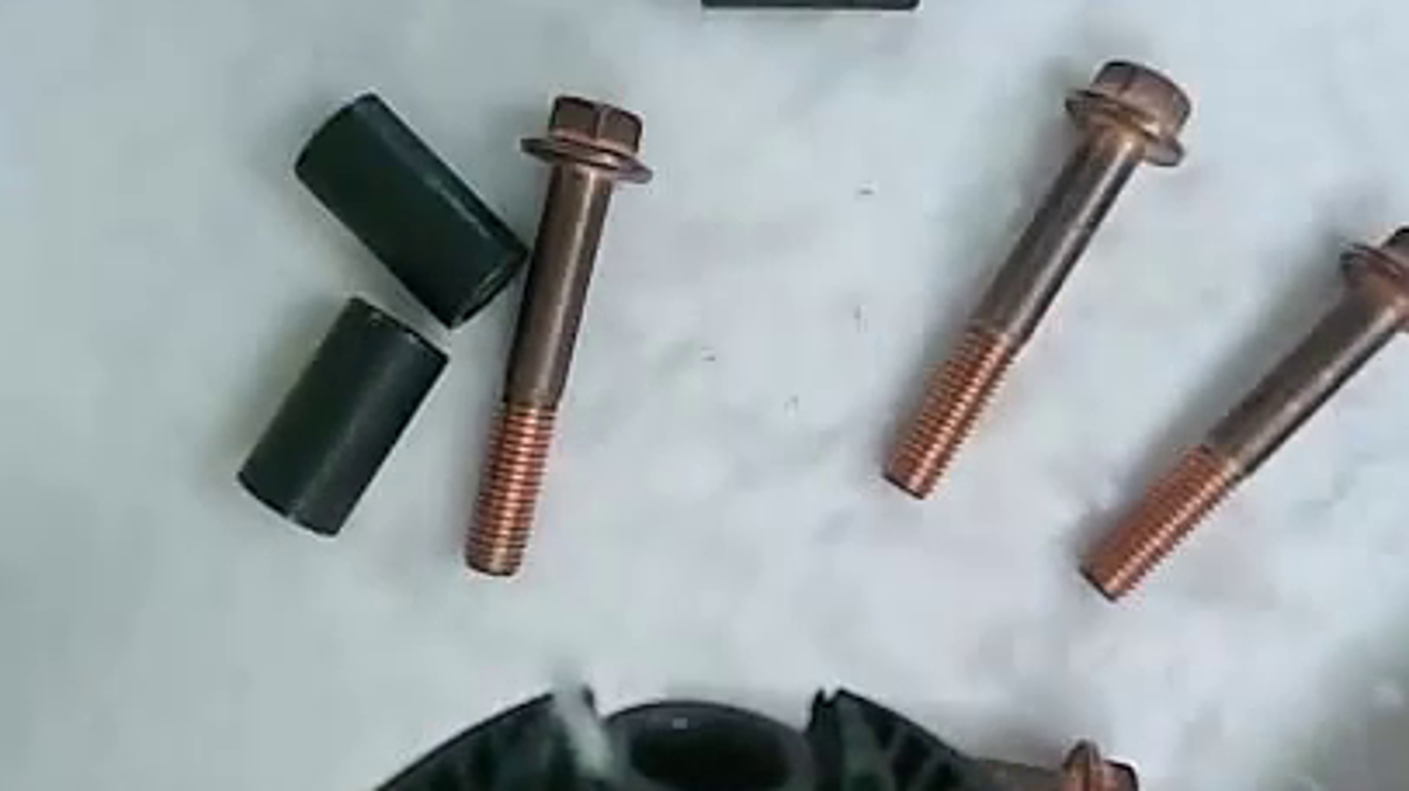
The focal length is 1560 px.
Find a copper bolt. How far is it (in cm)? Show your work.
Pixel: (1129, 116)
Opposite edges: (898, 430), (1163, 78)
Apparent size = sqrt((1163 - 898)^2 + (430 - 78)^2) = 441 px
Physical size ≈ 6.9 cm
Depth = focal length * physical size / apparent size = 1560 * 6.9 / 441 = 24.4 cm
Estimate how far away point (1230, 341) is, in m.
0.263
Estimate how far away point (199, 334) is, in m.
0.250
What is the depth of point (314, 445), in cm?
23.8
